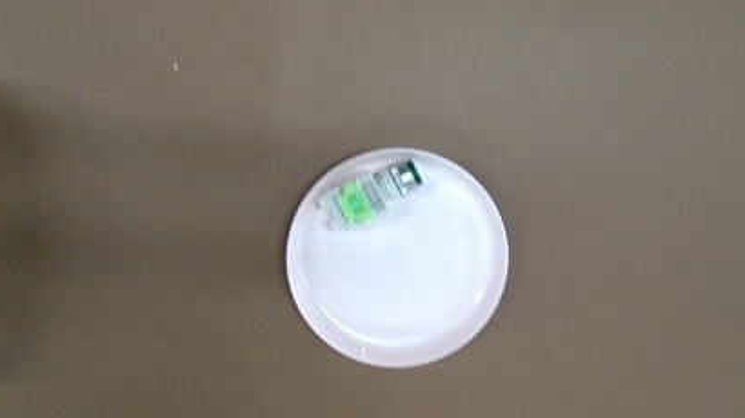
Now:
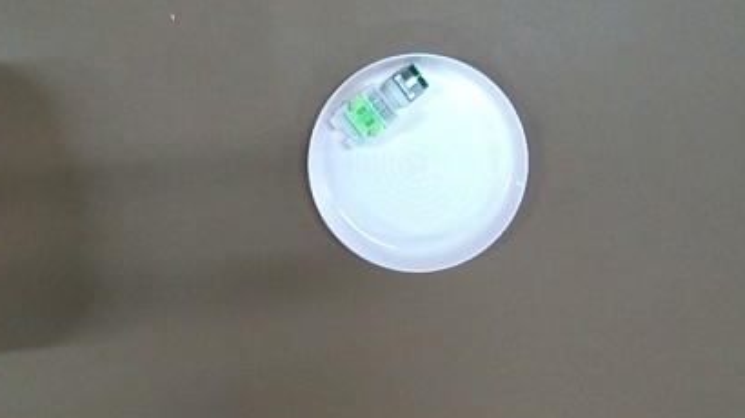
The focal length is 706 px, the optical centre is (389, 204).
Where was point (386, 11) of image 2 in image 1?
[393, 101]
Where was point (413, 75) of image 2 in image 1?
[409, 171]
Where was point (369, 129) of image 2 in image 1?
[357, 217]
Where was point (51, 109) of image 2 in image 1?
[28, 136]
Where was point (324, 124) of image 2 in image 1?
[311, 202]
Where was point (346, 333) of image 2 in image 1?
[294, 414]
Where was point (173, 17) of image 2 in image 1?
[176, 66]
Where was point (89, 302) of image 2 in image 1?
[29, 341]
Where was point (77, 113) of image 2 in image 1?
[55, 144]
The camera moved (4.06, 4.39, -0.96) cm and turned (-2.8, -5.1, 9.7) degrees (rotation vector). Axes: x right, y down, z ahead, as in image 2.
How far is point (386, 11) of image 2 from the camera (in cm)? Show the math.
Match in image 1: (393, 101)
Lens distortion: small
Without the rotation = (393, 101) rotated by (2.8, 5.1, -9.7) degrees = (435, 61)
Disparity in y = 61 - 11 = 50 px
Pixels from centre = 61 - 204 = -143 px
Depth = (focal length × move down - pixels from centre × move ahead) / disparity = (706 × 4.39 - (-143) × (-0.96)) / 50 = (3099.34 - 137.28) / 50 = 2962.06 / 50 = 59.2 cm
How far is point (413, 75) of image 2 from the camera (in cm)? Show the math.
Match in image 1: (409, 171)
Lens distortion: small
Without the rotation = (409, 171) rotated by (2.8, 5.1, -9.7) degrees = (463, 128)
Disparity in y = 128 - 75 = 53 px
Pixels from centre = 128 - 204 = -76 px
Depth = (focal length × move down - pixels from centre × move ahead) / disparity = (706 × 4.39 - (-76) × (-0.96)) / 53 = (3099.34 - 72.96) / 53 = 3026.38 / 53 = 57.1 cm
